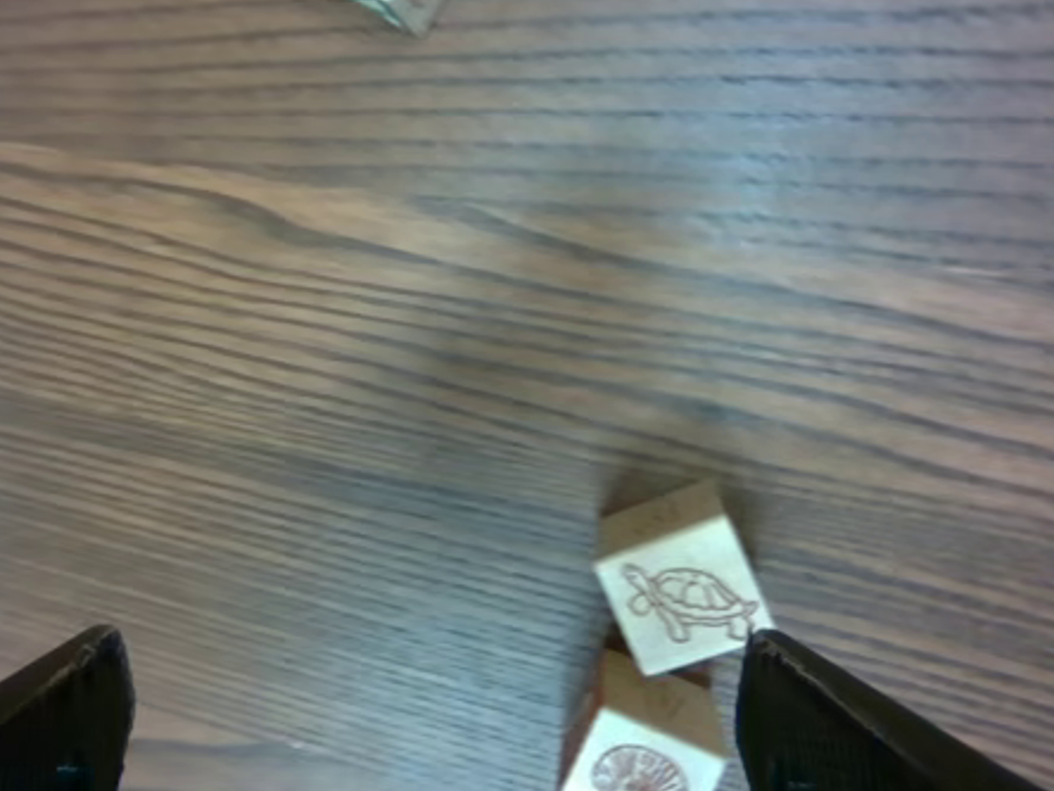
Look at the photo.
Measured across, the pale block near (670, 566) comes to 1.3 in.
